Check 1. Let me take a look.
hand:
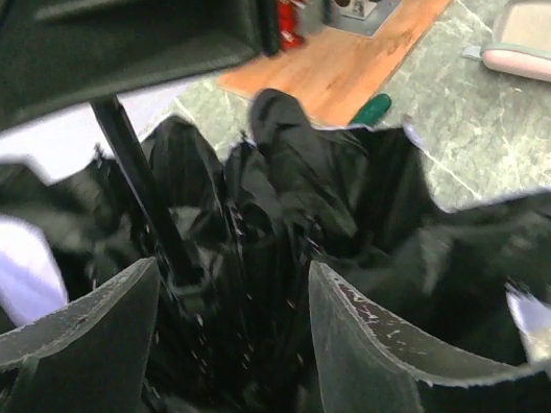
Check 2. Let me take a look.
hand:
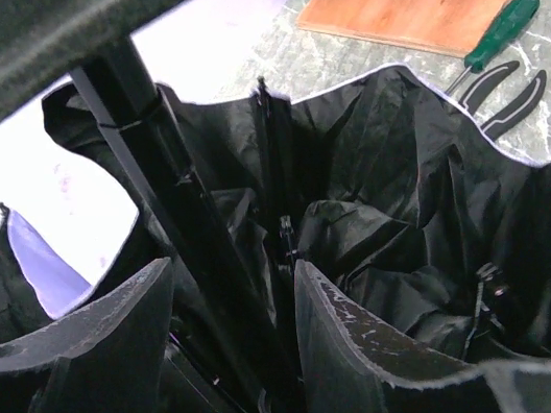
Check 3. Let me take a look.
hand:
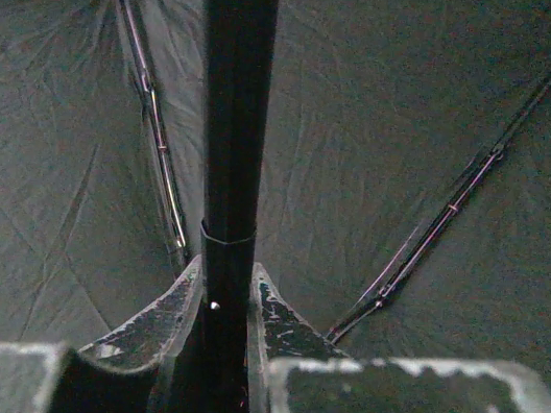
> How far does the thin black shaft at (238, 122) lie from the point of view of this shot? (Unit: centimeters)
The thin black shaft at (238, 122) sits about 7.2 cm away.
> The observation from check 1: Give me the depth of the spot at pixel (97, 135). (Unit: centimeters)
I'd say 61.3 cm.
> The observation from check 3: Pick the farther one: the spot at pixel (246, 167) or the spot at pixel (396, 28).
The spot at pixel (396, 28) is farther.
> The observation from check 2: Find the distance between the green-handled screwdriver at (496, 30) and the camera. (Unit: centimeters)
About 43.7 cm.
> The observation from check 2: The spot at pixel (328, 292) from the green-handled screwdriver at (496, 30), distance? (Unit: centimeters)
Looks like 42.3 cm.
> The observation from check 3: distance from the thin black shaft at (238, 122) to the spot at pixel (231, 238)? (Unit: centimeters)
Somewhere around 2.6 cm.
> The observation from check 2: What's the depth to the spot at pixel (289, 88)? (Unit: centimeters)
Its depth is about 52.9 cm.
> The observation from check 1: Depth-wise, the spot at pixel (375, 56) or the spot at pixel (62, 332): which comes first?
The spot at pixel (62, 332), it seems.
